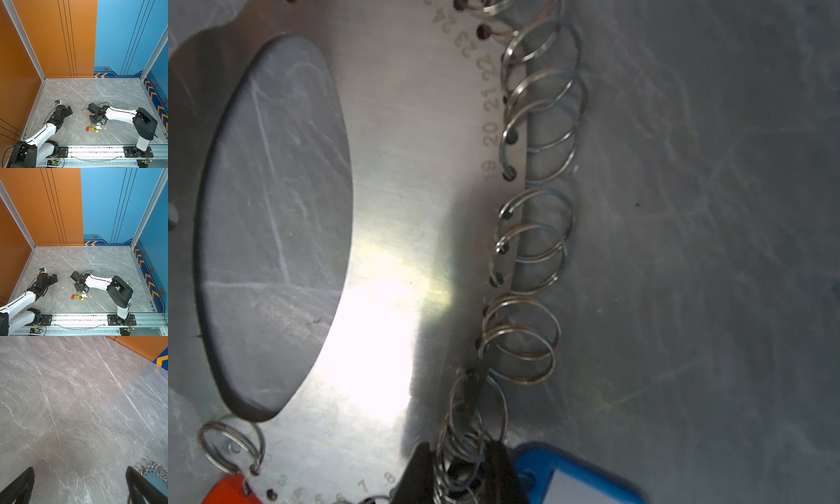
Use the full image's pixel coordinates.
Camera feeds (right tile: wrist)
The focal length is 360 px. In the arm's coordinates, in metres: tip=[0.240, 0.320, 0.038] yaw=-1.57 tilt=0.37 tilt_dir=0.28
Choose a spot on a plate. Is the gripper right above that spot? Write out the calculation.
Plate: at (402, 194)
Spot straight below the gripper: (460, 417)
Error right in the image ≈ -0.018 m
Error up in the image ≈ 0.065 m
Image right, in the arm's axes = (cos(yaw), sin(yaw)) = (cos(-1.57), sin(-1.57)) = (0.001, -1.000)
Image up, in the arm's axes = (-sin(yaw), cos(yaw)) = (1.000, 0.001)
Move = error right * image right + error up * image up = -0.018 * (0.001, -1.000) + 0.065 * (1.000, 0.001) = (0.065, 0.018) m
Target = tip + move = (0.240, 0.320) + (0.065, 0.018) = (0.305, 0.338) m
Length of the move = sqrt(0.065^2 + 0.018^2) = 0.067 m
Lined up (within 0.02 m)? 0.067 >= 0.02, so no
